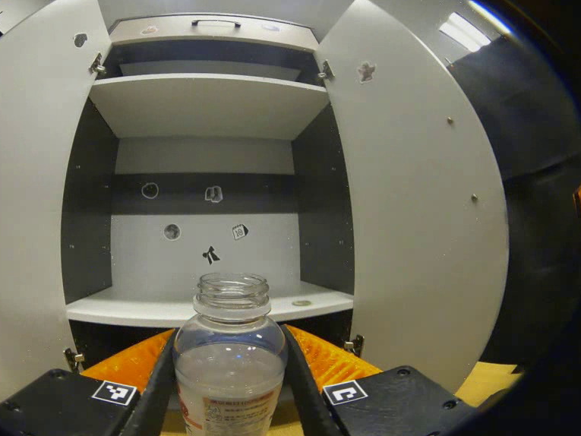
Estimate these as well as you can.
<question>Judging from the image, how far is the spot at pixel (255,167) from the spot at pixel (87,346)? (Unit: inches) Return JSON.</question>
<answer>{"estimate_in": 23}</answer>
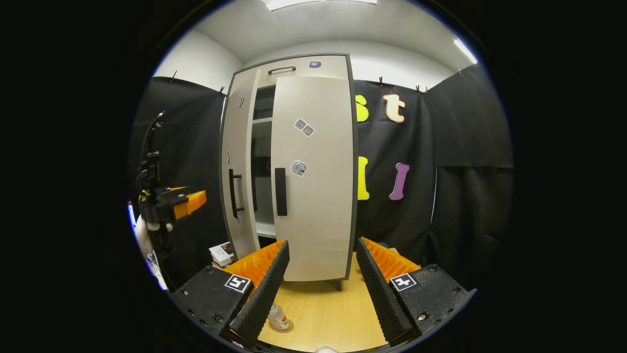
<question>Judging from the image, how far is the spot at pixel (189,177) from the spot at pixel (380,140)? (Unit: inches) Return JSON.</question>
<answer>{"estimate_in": 53}</answer>
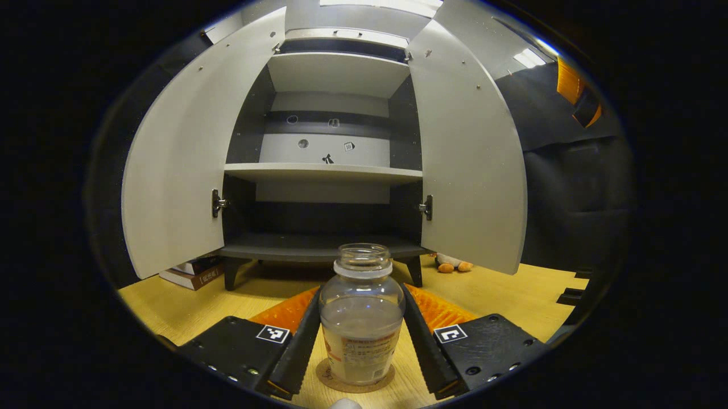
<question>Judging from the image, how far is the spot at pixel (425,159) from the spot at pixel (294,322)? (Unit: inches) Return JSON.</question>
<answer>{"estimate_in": 17}</answer>
